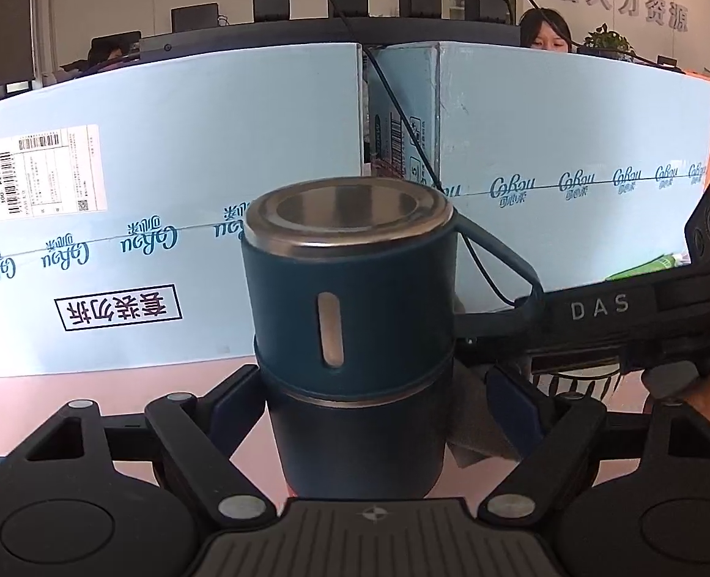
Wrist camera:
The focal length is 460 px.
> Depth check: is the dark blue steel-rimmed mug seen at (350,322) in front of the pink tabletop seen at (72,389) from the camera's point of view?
Yes.
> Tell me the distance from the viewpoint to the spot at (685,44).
Looks like 3.807 metres.
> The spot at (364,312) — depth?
0.099 metres, roughly.
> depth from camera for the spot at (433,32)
0.413 metres or so.
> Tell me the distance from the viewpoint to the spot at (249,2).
Roughly 3.125 metres from the viewpoint.
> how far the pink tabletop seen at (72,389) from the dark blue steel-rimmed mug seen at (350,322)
Roughly 0.401 metres.
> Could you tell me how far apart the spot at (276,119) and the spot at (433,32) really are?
Approximately 0.214 metres.
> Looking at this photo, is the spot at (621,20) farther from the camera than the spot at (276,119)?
Yes.
